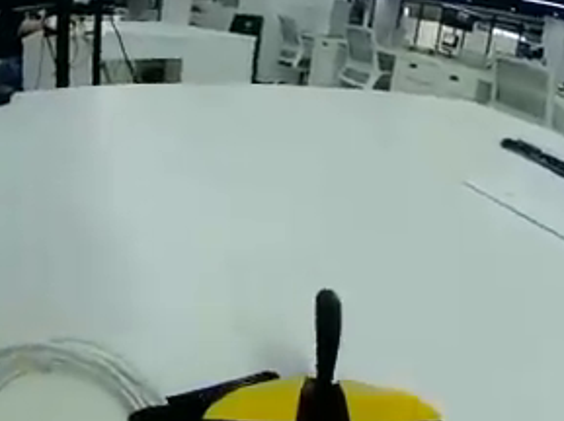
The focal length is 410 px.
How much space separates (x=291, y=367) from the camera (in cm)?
14.9

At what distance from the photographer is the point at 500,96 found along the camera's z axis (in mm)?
2130

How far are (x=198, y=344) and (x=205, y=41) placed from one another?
2.057 metres

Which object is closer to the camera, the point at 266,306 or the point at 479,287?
the point at 266,306

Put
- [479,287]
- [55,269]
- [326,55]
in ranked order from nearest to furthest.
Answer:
[55,269] → [479,287] → [326,55]

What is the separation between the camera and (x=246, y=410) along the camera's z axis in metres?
0.097

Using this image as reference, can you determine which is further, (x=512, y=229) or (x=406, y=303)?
(x=512, y=229)

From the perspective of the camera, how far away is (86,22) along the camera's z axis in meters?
1.592

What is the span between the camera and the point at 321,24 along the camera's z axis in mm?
4347

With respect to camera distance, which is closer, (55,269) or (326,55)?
(55,269)

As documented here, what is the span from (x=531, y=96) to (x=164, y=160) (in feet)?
7.357

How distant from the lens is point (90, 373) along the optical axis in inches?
5.18

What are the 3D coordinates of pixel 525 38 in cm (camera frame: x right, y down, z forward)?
(338.6, -245.7, 470.0)

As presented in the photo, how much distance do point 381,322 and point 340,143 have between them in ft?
0.944

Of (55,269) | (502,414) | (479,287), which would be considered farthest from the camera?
(479,287)

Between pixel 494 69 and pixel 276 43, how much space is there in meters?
2.830

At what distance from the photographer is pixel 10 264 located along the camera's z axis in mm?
176

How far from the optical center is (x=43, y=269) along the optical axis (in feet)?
0.581

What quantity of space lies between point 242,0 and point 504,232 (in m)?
5.066

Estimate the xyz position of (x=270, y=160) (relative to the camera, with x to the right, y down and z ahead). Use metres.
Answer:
(-0.010, -0.043, 0.357)

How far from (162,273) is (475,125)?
65.6 cm

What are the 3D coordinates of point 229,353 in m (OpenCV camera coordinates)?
(-0.021, 0.055, 0.151)

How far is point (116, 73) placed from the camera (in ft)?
7.205
